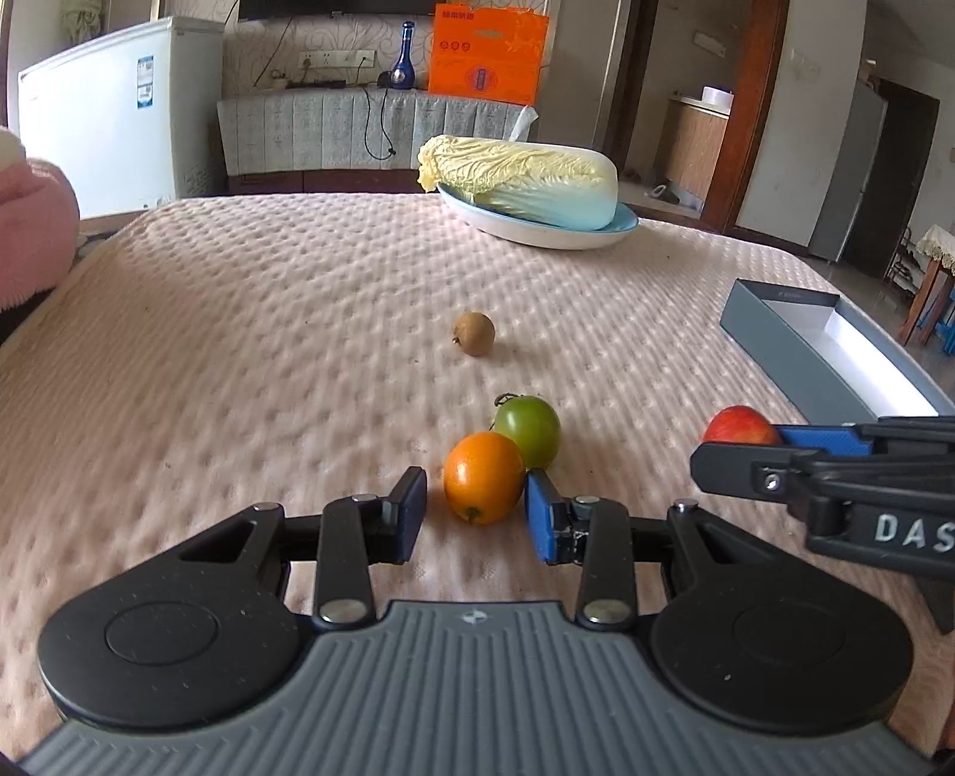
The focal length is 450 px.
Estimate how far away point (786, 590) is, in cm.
5.4
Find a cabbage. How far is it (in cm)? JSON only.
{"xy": [565, 187], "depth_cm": 37.9}
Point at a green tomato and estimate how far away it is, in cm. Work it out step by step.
Position in the image: (529, 421)
Edge pixels: (502, 396), (556, 456)
Size in the image = √((556 - 502)² + (456 - 396)²) = 81 px
Actual size ≈ 3.4 cm
Distance = focal length · actual size / size in the image = 450 · 3.4 / 81 = 18.9 cm
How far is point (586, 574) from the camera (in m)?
0.071
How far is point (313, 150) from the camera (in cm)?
146.3
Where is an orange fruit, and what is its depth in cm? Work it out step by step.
Position in the image: (485, 473)
Edge pixels: (484, 431), (484, 523)
Size in the image = 523 - 431 = 92 px
Actual size ≈ 3.3 cm
Distance = focal length · actual size / size in the image = 450 · 3.3 / 92 = 16.1 cm
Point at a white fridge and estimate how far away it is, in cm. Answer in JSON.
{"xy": [147, 98], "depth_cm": 98.7}
